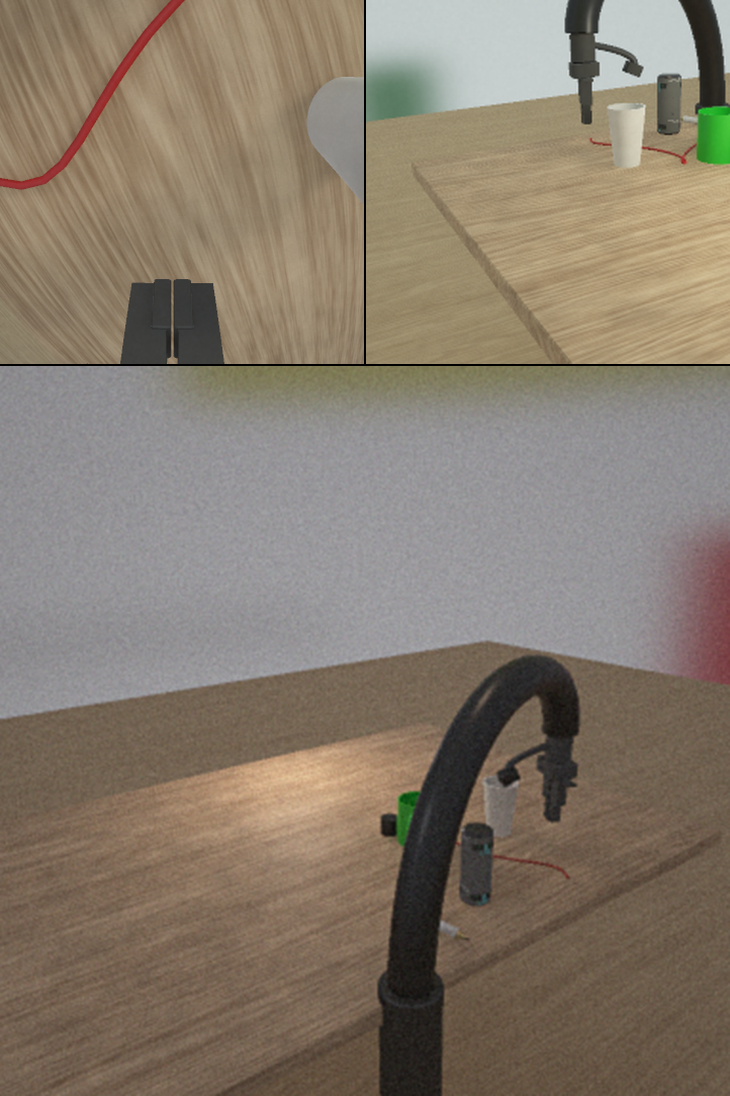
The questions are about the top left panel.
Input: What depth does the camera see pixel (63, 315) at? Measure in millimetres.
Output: 212
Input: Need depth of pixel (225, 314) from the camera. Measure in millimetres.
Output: 215
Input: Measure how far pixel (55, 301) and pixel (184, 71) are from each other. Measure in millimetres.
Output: 184
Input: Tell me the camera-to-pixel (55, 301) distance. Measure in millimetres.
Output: 206
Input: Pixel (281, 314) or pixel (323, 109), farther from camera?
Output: pixel (281, 314)
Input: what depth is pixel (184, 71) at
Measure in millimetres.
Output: 145
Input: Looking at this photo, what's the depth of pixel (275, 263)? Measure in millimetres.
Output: 196
